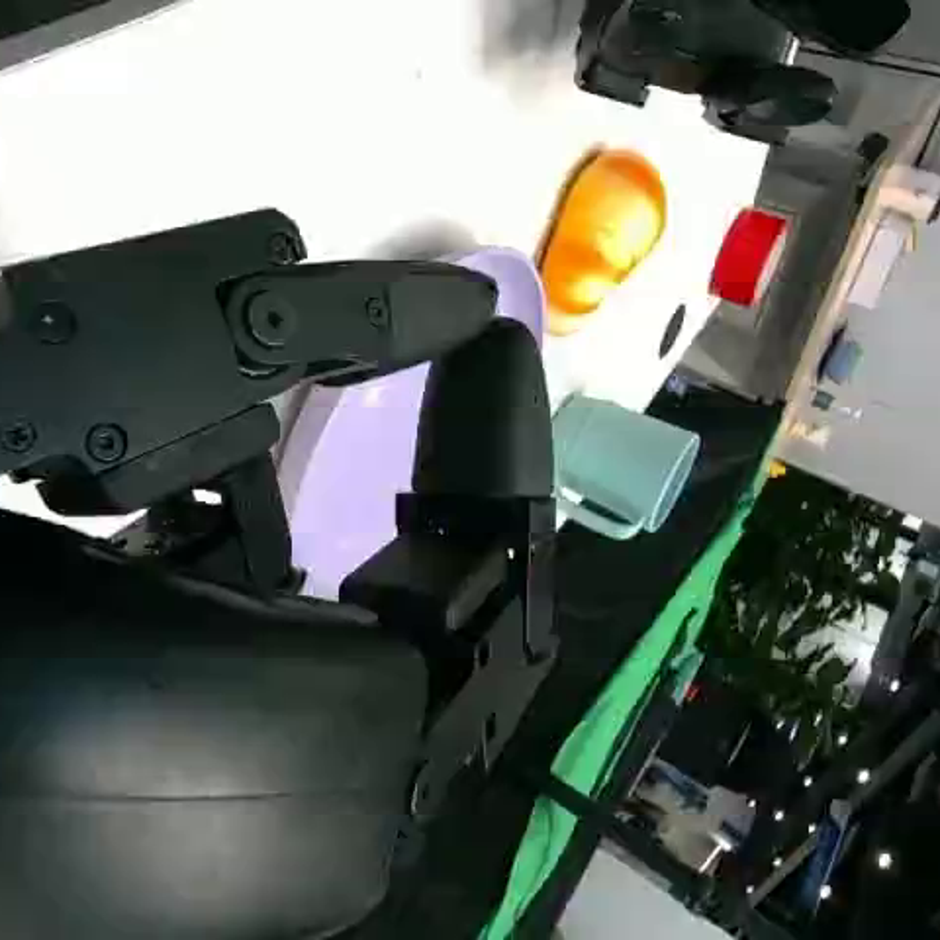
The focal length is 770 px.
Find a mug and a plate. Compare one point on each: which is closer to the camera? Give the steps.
Mug: pixel (627, 459), depth: about 53.6 cm
Plate: pixel (371, 420), depth: about 34.5 cm
Compare the depths: 34.5 < 53.6
Answer: plate
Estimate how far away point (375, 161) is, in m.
0.27
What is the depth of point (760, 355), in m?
2.07
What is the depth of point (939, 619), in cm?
449.8
